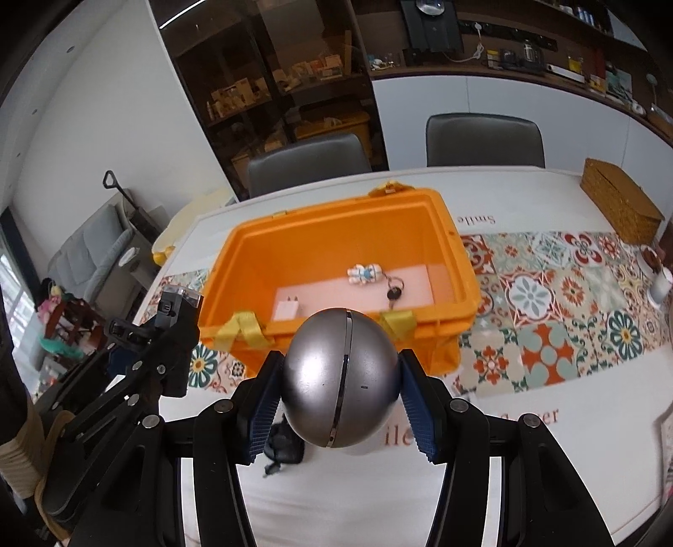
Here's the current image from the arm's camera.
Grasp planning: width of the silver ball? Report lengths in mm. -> ~50 mm.
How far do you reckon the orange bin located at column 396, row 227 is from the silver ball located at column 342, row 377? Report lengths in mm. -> ~280 mm.
